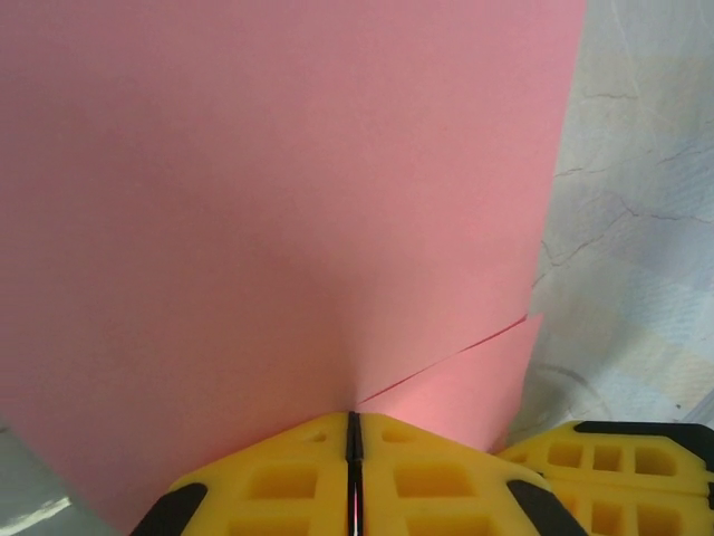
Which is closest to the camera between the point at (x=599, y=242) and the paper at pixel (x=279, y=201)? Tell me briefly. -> The paper at pixel (x=279, y=201), it seems.
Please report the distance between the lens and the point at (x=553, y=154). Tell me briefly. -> Somewhere near 9.7 centimetres.
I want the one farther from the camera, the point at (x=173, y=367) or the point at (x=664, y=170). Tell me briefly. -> Looks like the point at (x=664, y=170).
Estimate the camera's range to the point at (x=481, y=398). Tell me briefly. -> Looks like 12.4 centimetres.
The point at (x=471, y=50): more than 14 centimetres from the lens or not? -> no
